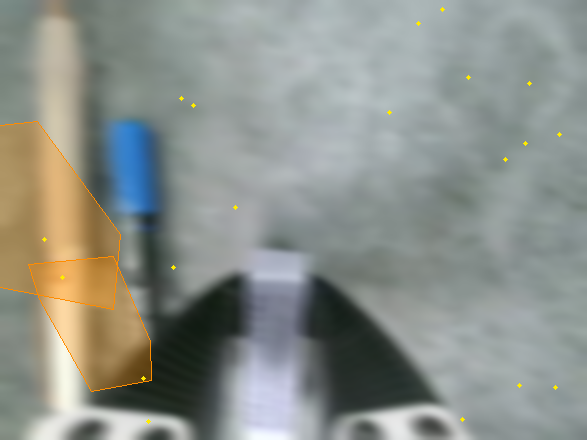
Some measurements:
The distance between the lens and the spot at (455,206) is 12.5 cm.
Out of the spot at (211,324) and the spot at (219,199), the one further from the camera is the spot at (219,199).
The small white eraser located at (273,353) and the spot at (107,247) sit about 6.3 cm from each other.
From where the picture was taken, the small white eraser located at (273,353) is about 12.3 cm away.
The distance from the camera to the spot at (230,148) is 12.2 cm.
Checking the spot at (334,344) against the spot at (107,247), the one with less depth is the spot at (334,344).
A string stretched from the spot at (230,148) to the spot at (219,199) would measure 1.6 cm.
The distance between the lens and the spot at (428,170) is 12.2 cm.
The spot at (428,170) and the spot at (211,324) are 7.5 cm apart.
